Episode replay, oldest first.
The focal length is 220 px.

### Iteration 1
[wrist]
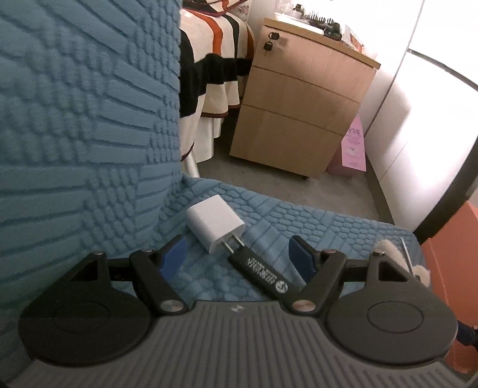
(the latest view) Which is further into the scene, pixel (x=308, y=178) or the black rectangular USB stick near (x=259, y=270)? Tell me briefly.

Farther: pixel (x=308, y=178)


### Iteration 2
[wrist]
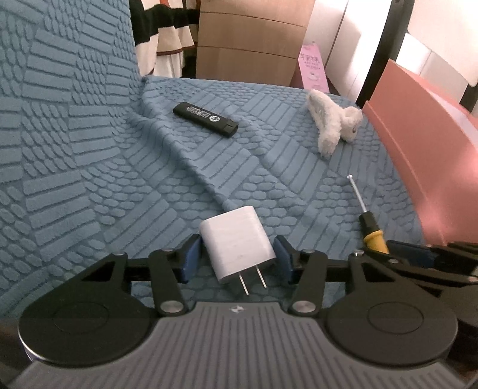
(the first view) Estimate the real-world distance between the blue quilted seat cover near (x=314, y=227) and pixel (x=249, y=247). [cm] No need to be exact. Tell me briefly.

Just about 9 cm.

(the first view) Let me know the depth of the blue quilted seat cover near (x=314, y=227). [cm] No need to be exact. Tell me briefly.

It's about 25 cm away.

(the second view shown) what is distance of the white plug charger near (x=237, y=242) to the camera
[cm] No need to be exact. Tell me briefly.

Somewhere near 14 cm.

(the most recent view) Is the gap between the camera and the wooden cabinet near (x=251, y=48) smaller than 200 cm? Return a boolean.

True

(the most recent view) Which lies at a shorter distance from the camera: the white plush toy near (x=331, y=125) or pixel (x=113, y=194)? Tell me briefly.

I'd say pixel (x=113, y=194).

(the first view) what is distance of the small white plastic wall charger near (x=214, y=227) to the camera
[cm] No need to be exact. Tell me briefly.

Roughly 20 cm from the viewpoint.

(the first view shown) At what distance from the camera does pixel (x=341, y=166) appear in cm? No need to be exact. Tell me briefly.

I'd say 97 cm.

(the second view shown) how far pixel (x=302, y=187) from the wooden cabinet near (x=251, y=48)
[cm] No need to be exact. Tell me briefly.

About 76 cm apart.

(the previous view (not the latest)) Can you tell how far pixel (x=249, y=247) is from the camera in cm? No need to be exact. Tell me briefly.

It's about 21 cm away.

